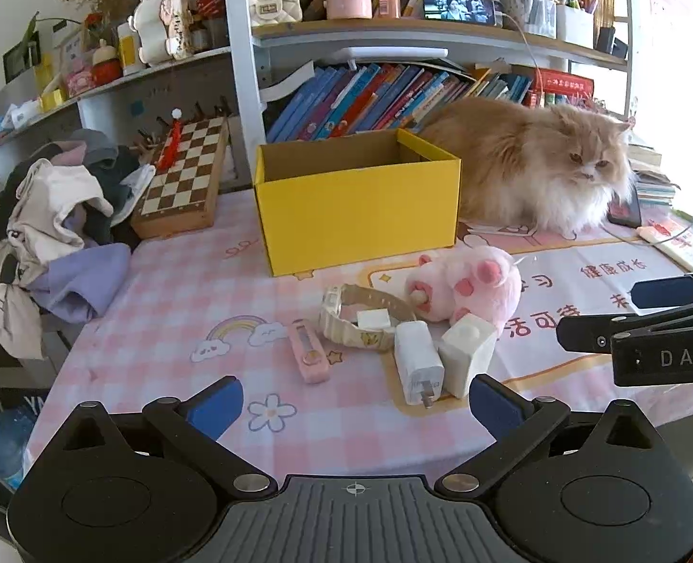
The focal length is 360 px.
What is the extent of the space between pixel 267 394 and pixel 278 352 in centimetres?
4.9

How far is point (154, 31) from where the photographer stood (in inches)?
17.44

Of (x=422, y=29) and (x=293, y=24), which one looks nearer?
(x=293, y=24)

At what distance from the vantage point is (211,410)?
10.8cm

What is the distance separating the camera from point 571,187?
1.352ft

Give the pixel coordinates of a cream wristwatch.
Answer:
(356, 316)

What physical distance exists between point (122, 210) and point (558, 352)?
0.658m

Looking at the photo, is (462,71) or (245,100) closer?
(245,100)

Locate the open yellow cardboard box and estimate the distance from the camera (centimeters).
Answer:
(356, 211), 39.1 centimeters

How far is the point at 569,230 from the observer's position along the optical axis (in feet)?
1.502

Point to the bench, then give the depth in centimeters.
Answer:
(165, 297), 40.5 centimeters

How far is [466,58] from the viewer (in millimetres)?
741

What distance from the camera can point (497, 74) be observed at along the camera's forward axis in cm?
68.6

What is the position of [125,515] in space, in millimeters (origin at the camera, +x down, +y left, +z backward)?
(40, 39, -43)

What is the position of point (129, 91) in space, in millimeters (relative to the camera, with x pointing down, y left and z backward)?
(-538, 615, -764)

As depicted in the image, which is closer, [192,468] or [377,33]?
[192,468]

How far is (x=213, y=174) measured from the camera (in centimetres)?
57.8

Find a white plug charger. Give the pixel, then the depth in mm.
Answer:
(415, 361), 242 mm

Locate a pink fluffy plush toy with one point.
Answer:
(471, 282)

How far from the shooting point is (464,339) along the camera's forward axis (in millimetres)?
243

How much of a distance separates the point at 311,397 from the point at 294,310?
114mm

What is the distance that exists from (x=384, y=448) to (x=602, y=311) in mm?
286

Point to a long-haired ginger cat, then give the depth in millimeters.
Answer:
(538, 167), 428 millimeters
